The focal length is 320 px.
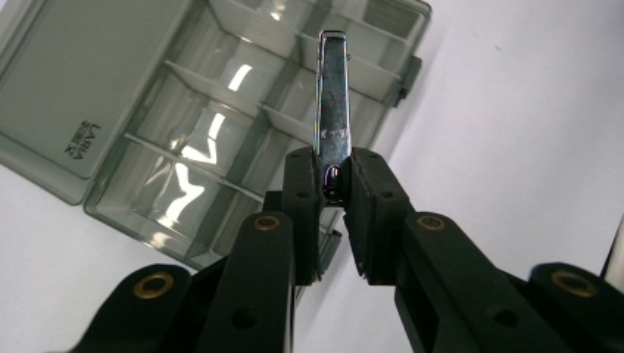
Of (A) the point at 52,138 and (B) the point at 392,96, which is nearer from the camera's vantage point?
(B) the point at 392,96

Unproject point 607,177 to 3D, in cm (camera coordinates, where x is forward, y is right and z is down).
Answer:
(21.7, 20.2, 0.0)

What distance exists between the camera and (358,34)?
0.228 meters

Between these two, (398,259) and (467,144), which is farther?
(467,144)

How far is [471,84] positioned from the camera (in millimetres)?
225

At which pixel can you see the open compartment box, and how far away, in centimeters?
(111, 94), 20.9 centimeters

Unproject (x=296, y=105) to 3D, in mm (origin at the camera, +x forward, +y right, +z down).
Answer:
(222, -11, -50)

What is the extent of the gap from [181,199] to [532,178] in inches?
9.41

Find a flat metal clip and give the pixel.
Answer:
(333, 94)

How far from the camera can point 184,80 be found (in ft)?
0.672

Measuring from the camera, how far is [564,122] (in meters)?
0.221

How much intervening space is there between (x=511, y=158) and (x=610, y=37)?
11.6 cm

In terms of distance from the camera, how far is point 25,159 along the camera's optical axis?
20.4 centimetres

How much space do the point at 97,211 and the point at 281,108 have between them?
0.128 m

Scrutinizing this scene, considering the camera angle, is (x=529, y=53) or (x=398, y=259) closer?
(x=398, y=259)

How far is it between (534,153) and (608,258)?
0.274ft

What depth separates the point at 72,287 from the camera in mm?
208

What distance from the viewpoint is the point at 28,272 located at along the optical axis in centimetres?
20.9

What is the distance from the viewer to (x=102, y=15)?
22.1 cm
